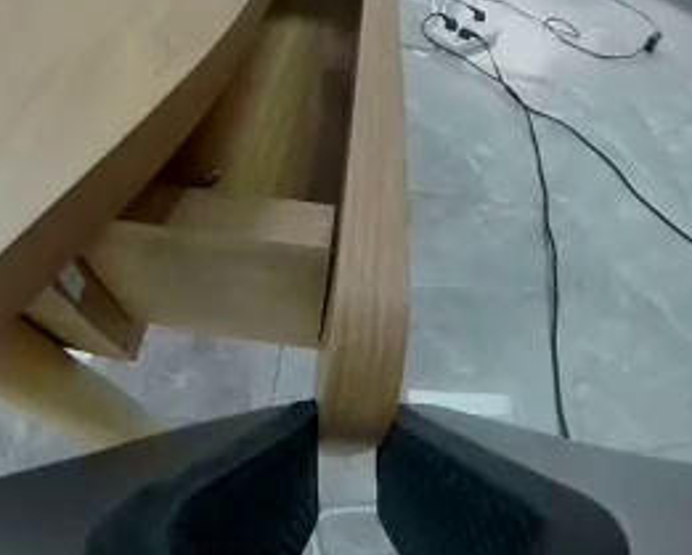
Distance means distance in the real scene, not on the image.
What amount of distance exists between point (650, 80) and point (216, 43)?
1.392m

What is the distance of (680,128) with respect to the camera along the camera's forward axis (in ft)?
2.773

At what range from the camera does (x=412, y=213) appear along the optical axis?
2.086 ft

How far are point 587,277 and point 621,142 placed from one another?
0.429 metres

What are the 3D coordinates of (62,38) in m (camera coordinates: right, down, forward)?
(-0.079, -0.063, 0.084)

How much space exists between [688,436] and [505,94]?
75.5cm

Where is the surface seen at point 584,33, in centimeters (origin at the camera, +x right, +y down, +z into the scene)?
(79.6, -77.4, 104.6)

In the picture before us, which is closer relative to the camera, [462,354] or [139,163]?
[139,163]

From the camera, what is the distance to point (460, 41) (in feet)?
2.810

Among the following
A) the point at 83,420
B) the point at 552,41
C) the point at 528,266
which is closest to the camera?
the point at 83,420

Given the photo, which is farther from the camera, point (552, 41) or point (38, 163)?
point (552, 41)

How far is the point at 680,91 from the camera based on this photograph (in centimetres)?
94.6

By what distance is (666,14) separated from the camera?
1.297 m

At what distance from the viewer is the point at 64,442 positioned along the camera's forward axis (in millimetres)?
434

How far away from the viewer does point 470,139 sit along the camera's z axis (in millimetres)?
727

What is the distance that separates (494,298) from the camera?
22.53 inches

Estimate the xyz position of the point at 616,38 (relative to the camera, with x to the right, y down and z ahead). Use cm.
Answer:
(93.8, -78.2, 106.1)

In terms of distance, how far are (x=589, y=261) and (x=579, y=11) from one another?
3.729 ft

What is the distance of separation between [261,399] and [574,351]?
1.432ft

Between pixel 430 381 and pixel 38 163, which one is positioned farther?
pixel 430 381

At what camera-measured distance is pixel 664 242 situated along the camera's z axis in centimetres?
65.2

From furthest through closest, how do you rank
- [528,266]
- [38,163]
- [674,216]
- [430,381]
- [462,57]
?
[462,57] > [674,216] > [528,266] > [430,381] > [38,163]

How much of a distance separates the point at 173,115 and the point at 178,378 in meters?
0.470
